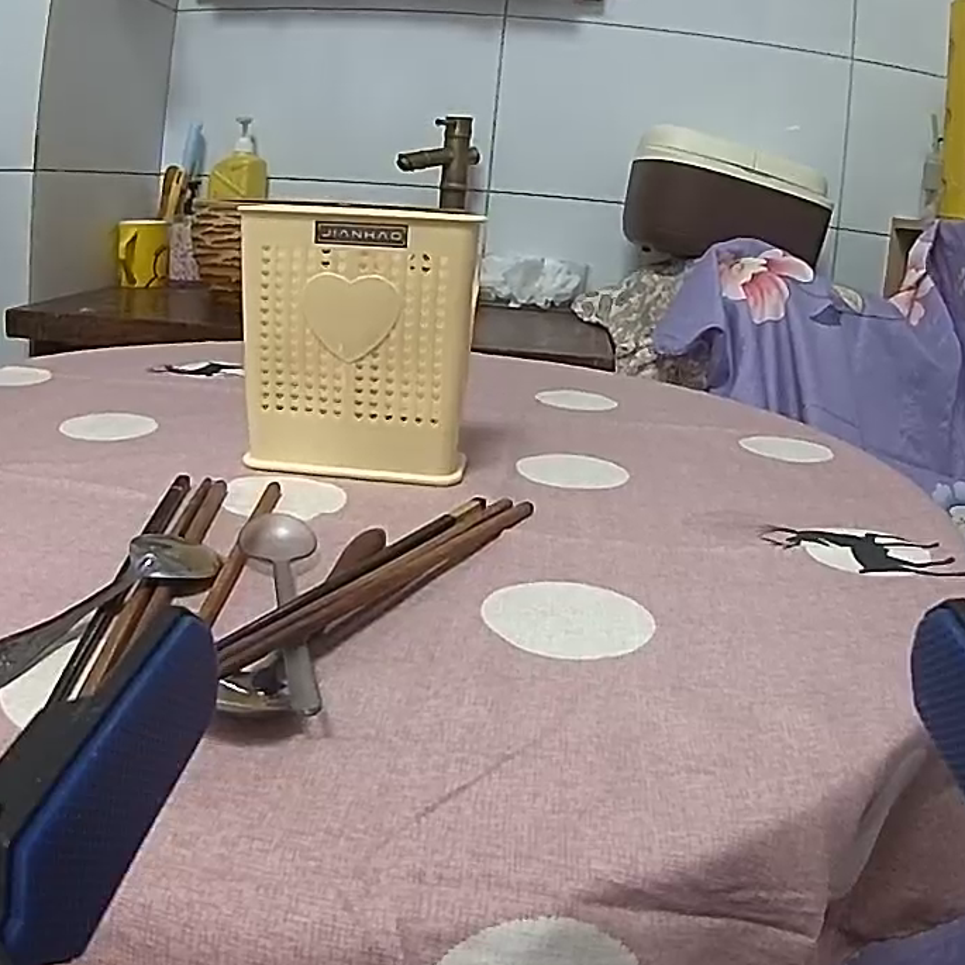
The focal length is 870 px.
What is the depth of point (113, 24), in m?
1.13
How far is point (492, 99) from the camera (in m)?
1.38
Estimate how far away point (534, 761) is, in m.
0.25
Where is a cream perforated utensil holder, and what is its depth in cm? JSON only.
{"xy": [352, 302], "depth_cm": 47.4}
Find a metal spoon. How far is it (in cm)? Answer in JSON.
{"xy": [157, 557], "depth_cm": 33.2}
